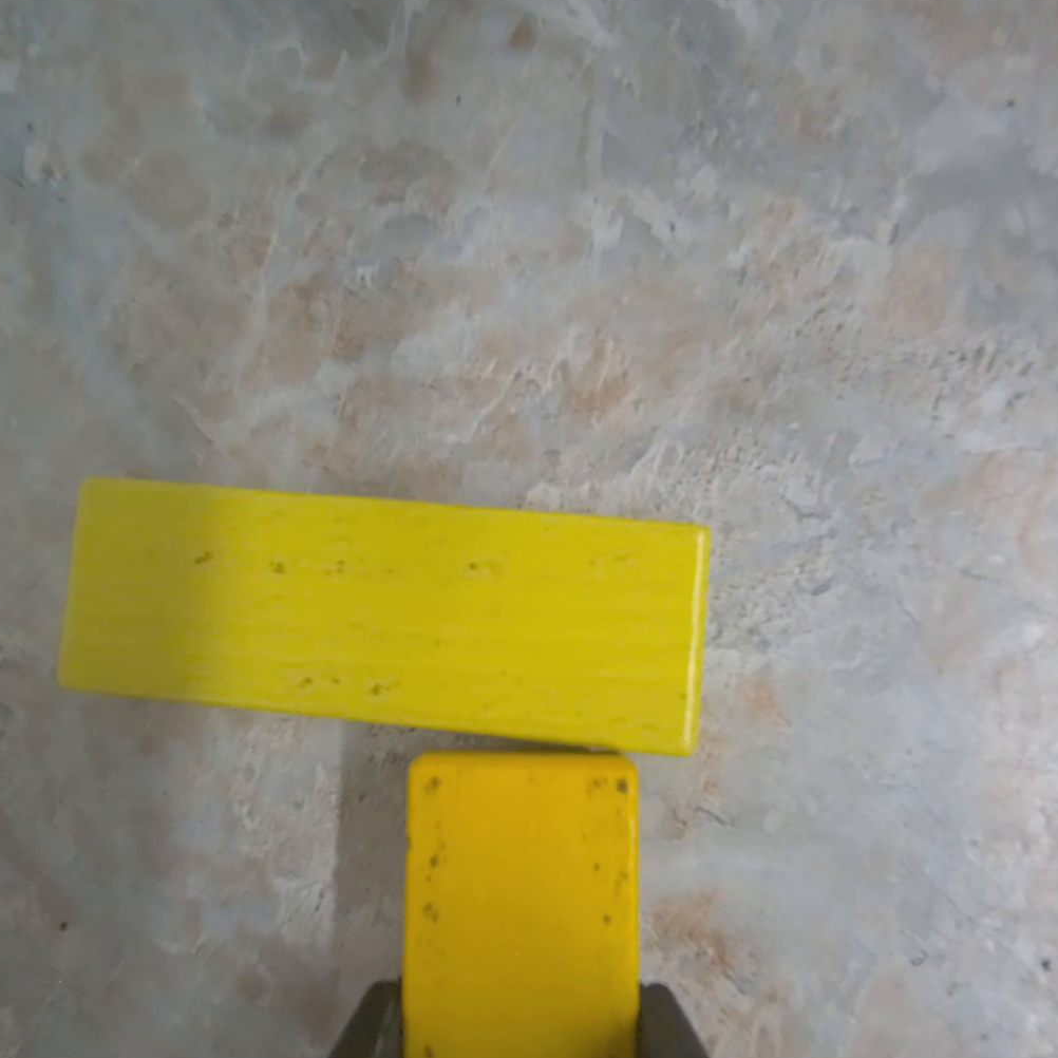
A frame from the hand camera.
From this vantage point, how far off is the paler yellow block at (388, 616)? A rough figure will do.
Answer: 9 cm
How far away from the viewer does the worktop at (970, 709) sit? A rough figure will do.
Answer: 10 cm
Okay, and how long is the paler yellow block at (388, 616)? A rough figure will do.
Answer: 8 cm
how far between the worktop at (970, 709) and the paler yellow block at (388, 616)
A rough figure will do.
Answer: 8 cm
